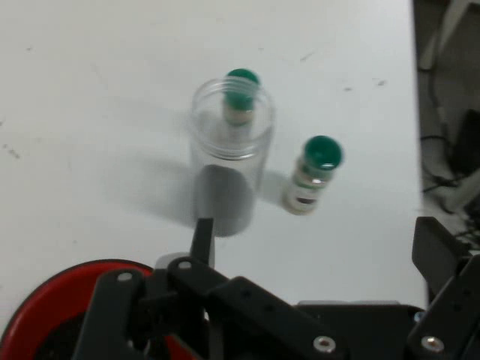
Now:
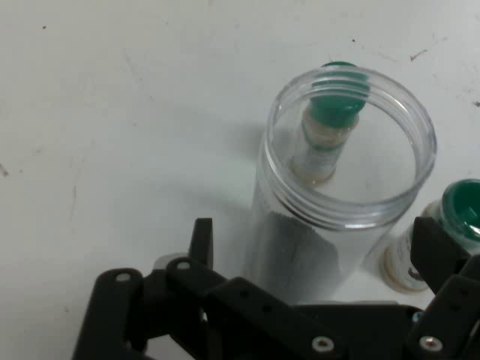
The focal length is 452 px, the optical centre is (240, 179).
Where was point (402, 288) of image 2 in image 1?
[295, 211]
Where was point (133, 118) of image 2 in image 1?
[105, 112]
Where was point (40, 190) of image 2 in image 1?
[43, 168]
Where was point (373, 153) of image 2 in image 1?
[276, 127]
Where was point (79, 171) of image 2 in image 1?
[70, 153]
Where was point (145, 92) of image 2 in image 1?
[111, 93]
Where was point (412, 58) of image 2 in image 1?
[301, 59]
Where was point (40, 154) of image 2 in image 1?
[39, 143]
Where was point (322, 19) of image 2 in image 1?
[238, 32]
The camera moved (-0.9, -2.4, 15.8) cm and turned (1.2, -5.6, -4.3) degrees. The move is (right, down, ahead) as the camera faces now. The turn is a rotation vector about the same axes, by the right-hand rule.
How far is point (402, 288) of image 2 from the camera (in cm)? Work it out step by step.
Match in image 1: (295, 211)
Lens distortion: small
Corrected for the turn = (295, 211) rotated by (-1.2, 5.6, 4.3) degrees = (338, 227)
Parallax in x = 338 − 402 = -64 px
Pixels from centre = 338 − 240 = 98 px
Depth = (focal length × move right − pixels from centre × move ahead) ÷ parallax = (452 × (-0.9) − 98 × 15.8) ÷ (-64) = (-406.8 − 1548.4) ÷ (-64) = -1955.2 ÷ (-64) = 30.6 cm
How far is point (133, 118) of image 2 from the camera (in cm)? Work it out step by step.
Match in image 1: (105, 112)
Lens distortion: small
Corrected for the turn = (105, 112) rotated by (-1.2, 5.6, 4.3) degrees = (157, 115)
Parallax in x = 157 − 133 = 24 px
Pixels from centre = 157 − 240 = -83 px
Depth = (focal length × move right − pixels from centre × move ahead) ÷ parallax = (452 × (-0.9) − (-83) × 15.8) ÷ 24 = (-406.8 − (-1311.4)) ÷ 24 = 904.6 ÷ 24 = 37.7 cm
